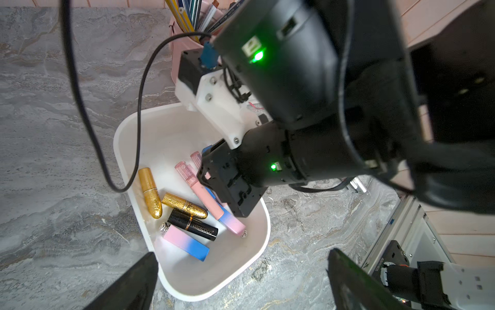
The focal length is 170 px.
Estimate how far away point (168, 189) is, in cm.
28.6
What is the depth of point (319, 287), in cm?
34.5
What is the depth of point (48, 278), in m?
0.206
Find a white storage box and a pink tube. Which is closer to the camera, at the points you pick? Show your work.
White storage box: at (178, 132), depth ≈ 31.8 cm
Pink tube: at (186, 173), depth ≈ 28.8 cm
Comparison: 28.8 < 31.8
Answer: pink tube
